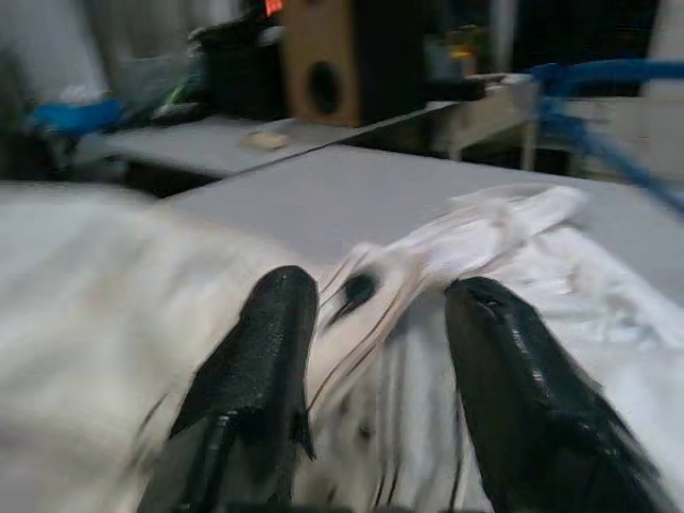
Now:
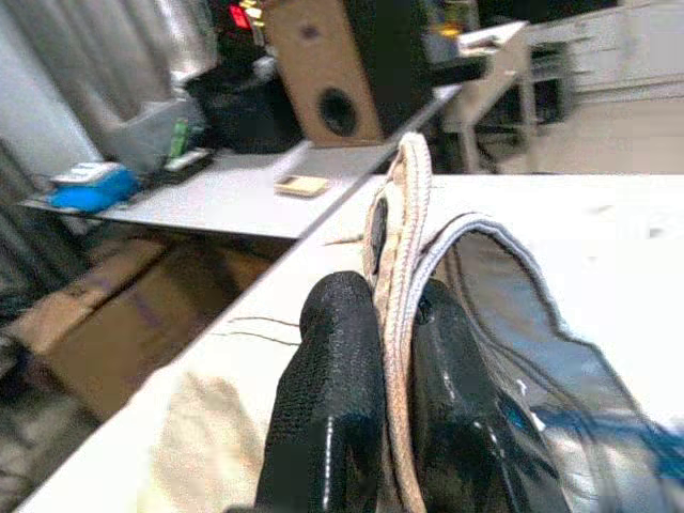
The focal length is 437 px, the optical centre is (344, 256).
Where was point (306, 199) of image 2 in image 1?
[262, 150]
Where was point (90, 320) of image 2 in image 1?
hidden
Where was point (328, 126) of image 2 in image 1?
[313, 101]
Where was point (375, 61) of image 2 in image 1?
[370, 43]
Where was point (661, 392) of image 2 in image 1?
hidden
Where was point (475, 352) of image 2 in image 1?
on the gripper
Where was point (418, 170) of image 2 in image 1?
moved
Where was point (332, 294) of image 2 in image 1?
on the gripper
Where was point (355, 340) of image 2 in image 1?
on the gripper
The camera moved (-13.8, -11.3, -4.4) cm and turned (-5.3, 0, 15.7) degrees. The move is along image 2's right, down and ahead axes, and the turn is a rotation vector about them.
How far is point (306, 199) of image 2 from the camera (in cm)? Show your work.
Same point in image 1: (262, 150)
Lens distortion: small
Without the rotation = (262, 150) rotated by (5.3, 0, -15.7) degrees = (228, 134)
Disparity in x = 228 − 306 = -78 px
Pixels from centre = 228 − 344 = -116 px
Depth = (focal length × move right − pixels from centre × move ahead) / disparity = (437 × (-13.8) − (-116) × (-4.4)) / (-78) = (-6030.6 − 510.4) / (-78) = -6541 / (-78) = 83.9 cm
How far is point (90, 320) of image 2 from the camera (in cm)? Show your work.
Same point in image 1: hidden, so can't triangulate
Estimated depth ≈ 111.2 cm
